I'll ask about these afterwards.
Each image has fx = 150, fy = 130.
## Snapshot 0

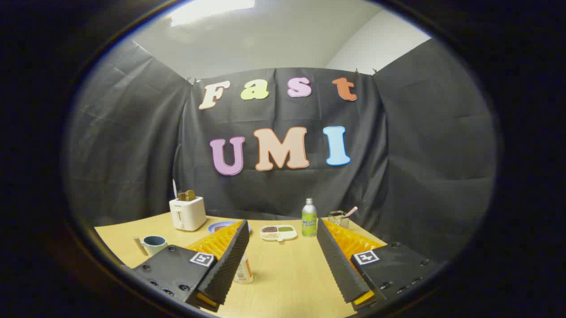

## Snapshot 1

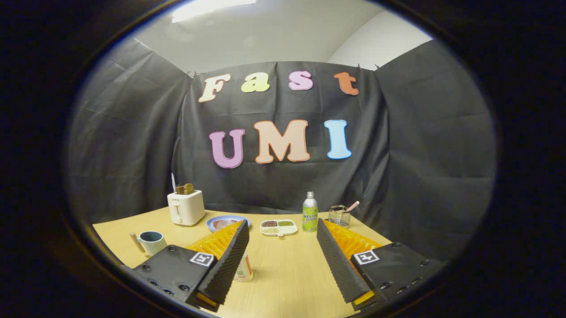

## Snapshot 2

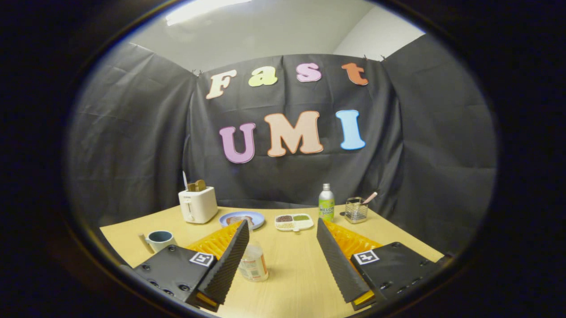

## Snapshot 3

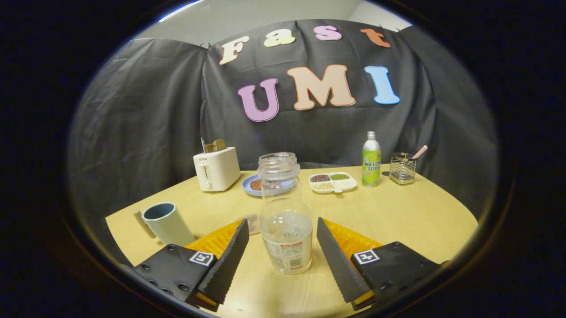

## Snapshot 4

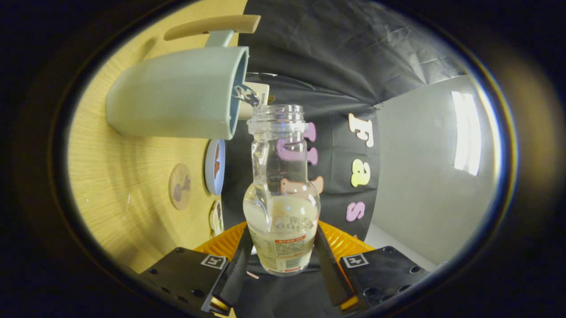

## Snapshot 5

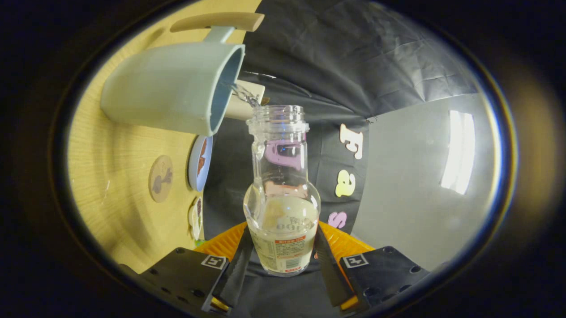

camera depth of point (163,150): 20.1 centimetres.
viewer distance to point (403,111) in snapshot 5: 111.1 centimetres.
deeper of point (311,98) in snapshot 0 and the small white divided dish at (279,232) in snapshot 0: Point (311,98) in snapshot 0.
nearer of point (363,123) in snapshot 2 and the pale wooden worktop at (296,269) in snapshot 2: The pale wooden worktop at (296,269) in snapshot 2.
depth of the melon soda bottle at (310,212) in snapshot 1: 52.2 centimetres.
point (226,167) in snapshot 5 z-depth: 79.8 centimetres.
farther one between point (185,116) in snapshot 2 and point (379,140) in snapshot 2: Point (185,116) in snapshot 2.
